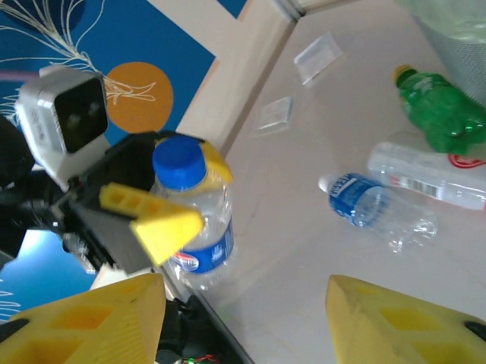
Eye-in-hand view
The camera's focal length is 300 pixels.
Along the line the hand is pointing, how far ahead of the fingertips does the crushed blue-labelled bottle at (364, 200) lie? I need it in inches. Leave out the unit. 9.9
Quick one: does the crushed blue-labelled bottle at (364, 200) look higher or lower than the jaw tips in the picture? higher
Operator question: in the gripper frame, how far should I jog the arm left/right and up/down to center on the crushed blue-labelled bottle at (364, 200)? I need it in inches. 5.9 to the right, 4.5 down
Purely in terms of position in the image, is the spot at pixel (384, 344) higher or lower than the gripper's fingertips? lower
